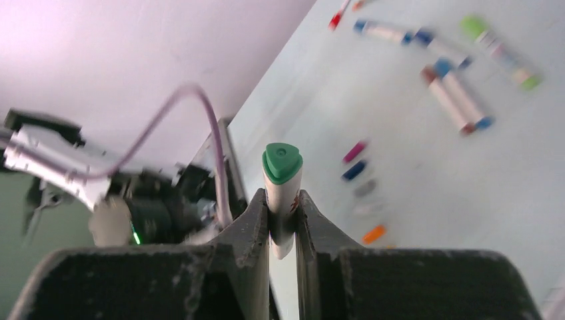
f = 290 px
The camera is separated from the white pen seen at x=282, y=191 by 0.105 meters.
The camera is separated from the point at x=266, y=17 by 0.788 meters.
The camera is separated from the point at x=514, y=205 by 0.282 meters.
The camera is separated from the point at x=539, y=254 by 0.257 meters.
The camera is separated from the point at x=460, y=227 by 0.313 meters.
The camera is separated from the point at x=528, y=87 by 0.307 meters.
